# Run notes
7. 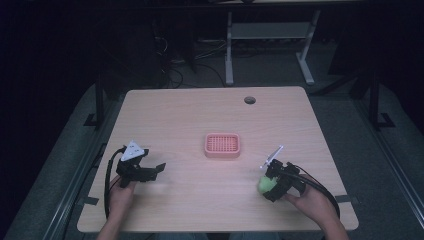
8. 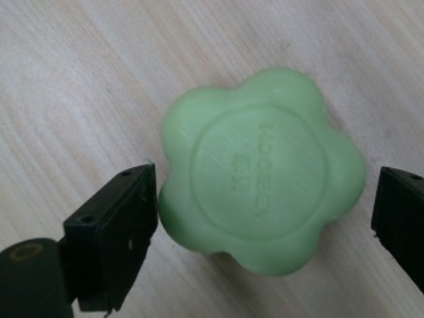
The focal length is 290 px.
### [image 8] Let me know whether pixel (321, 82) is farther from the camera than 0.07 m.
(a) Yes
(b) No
a

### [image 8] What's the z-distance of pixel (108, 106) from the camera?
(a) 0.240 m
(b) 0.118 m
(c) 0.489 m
b

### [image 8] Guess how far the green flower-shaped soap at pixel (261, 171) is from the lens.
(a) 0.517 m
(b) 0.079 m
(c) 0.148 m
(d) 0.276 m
b

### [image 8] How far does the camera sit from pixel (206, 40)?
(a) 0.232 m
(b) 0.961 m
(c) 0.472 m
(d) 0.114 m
d

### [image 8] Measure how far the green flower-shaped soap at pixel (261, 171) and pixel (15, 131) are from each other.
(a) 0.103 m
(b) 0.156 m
a

